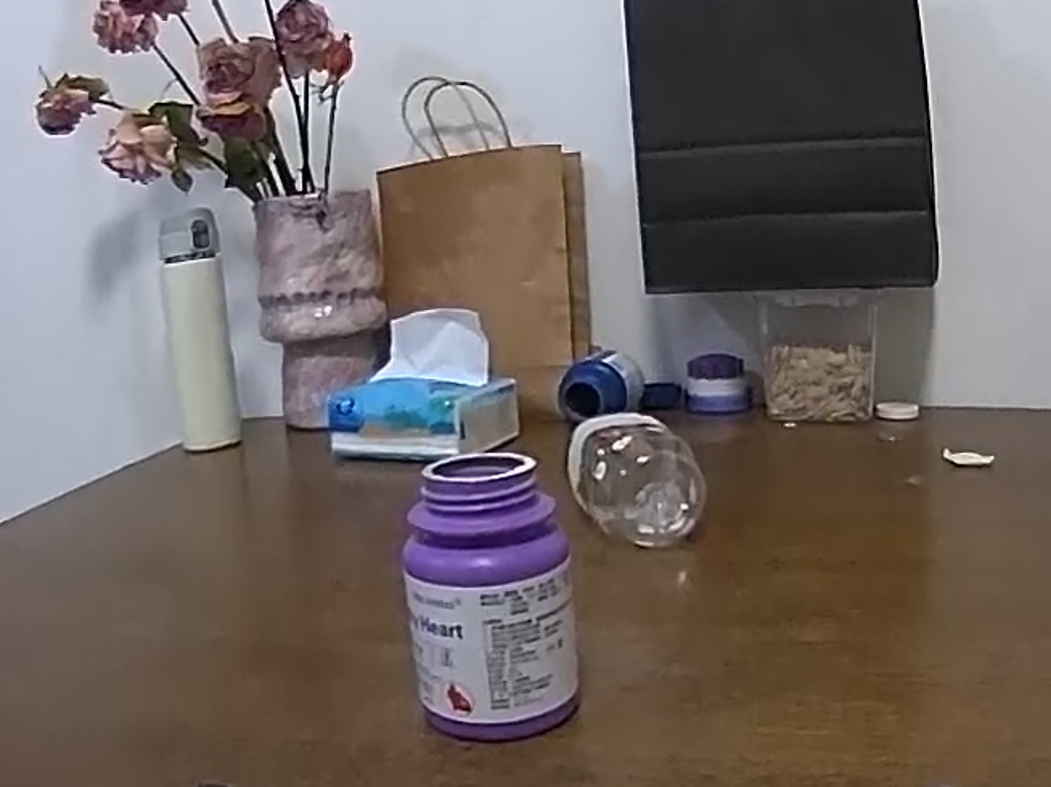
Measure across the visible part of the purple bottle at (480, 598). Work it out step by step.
Actual size ~ 6.2 cm
Edge pixels: (407, 606), (573, 589)
Size in the image = sqrt((573 - 407)**2 + (606 - 589)**2) = 167 px
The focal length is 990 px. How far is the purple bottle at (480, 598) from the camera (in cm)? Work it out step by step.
Depth = focal length * actual size / size in the image = 990 * 6.2 / 167 = 36.8 cm
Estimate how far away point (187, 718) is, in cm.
39.5
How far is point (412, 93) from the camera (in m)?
0.95
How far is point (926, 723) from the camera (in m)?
0.35
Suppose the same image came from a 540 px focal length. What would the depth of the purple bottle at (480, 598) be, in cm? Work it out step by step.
Depth = focal length * actual size / size in the image = 540 * 6.2 / 167 = 20.0 cm
